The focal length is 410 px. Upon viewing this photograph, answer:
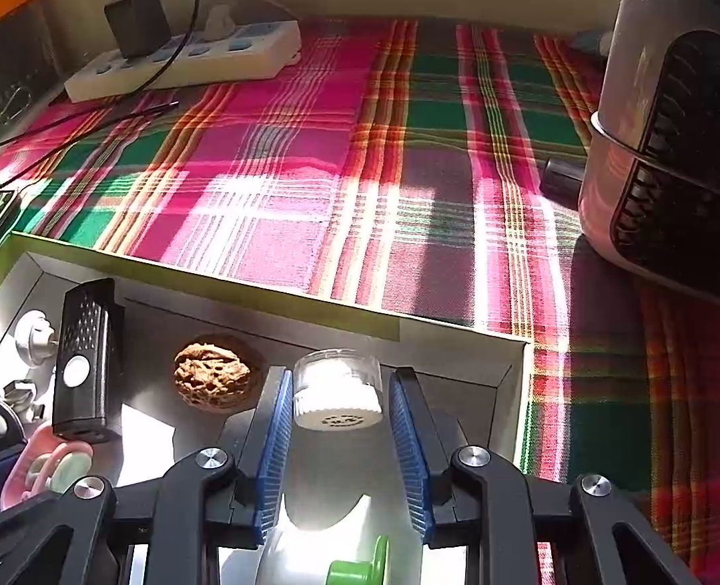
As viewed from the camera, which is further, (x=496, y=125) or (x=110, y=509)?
(x=496, y=125)

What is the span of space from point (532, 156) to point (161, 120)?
0.847 feet

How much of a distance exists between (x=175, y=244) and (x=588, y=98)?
0.294m

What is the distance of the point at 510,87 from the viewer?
256 mm

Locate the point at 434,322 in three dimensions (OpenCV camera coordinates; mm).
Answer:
(21, 9, 113)

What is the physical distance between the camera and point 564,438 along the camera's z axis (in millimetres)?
125

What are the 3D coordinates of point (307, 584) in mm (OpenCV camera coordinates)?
(-12, 72, 82)

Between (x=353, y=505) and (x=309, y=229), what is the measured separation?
12.0 centimetres

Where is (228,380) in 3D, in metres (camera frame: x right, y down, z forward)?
(-0.041, 0.028, 0.122)

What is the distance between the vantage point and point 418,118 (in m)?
0.236

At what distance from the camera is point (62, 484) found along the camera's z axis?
109mm

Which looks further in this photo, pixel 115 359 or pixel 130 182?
pixel 130 182

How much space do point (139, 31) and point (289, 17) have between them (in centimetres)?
15.6

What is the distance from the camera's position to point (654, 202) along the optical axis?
0.394 feet

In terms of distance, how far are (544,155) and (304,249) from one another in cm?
14.7

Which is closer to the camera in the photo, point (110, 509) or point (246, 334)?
point (110, 509)

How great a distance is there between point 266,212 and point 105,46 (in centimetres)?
45.2

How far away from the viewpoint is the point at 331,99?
25.7cm

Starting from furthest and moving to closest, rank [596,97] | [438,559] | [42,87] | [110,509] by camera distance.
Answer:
[42,87] → [596,97] → [438,559] → [110,509]

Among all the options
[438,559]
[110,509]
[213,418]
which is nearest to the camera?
[110,509]

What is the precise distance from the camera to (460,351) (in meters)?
0.121

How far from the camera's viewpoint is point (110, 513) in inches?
2.34

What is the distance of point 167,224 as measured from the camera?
19.6 centimetres
